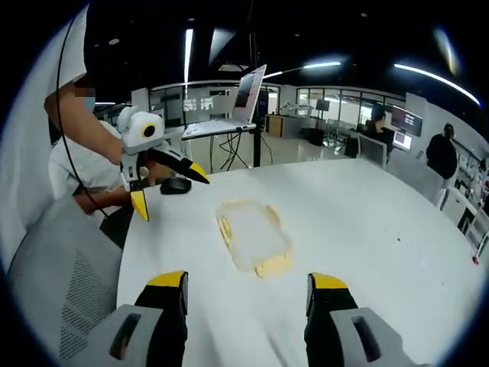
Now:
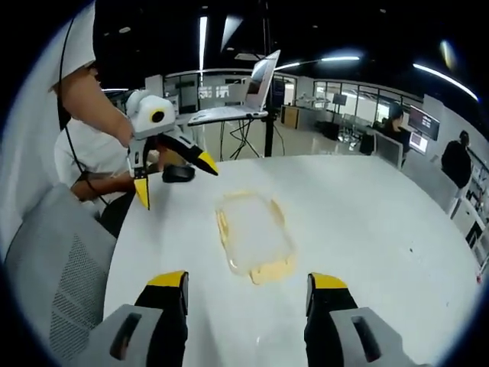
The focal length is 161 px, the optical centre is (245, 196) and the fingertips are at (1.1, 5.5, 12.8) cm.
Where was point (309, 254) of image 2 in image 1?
[305, 250]
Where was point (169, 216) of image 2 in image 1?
[169, 226]
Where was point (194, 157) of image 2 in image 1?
[185, 168]
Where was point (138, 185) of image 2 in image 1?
[136, 197]
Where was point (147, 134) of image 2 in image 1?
[138, 149]
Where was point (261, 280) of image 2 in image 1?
[264, 273]
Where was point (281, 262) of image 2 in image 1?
[281, 257]
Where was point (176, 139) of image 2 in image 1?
[166, 153]
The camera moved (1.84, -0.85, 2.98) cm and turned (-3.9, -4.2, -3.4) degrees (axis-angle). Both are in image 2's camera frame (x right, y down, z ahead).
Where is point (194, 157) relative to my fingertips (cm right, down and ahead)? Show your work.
In image 1: (185, 168)
Lens distortion: too large to triangulate
Estimated depth ≈ 26.8 cm
Right of the camera ≈ -9.0 cm
Down from the camera ≈ -6.9 cm
Offset = (right, down, depth) - fingertips = (-9.0, -6.9, 26.8) - (1.1, 5.5, 12.8) = (-10.1, -12.4, 14.0) cm
Between the fingers? no
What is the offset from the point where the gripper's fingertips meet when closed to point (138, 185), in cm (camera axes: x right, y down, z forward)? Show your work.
In image 1: (136, 197)
Lens distortion: too large to triangulate
Estimated depth ≈ 20.3 cm
Right of the camera ≈ -16.0 cm
Down from the camera ≈ -1.6 cm
Offset = (right, down, depth) - fingertips = (-16.0, -1.6, 20.3) - (1.1, 5.5, 12.8) = (-17.1, -7.1, 7.5) cm
Between the fingers? no
